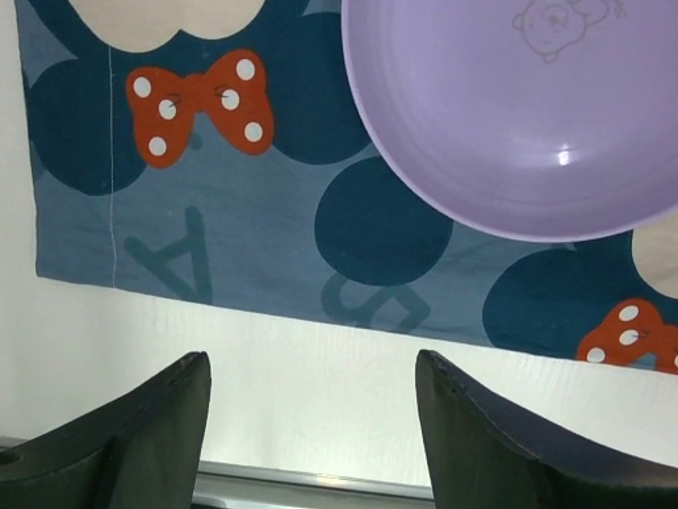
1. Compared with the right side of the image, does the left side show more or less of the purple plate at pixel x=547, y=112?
Less.
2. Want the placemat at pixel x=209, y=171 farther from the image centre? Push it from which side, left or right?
Right.
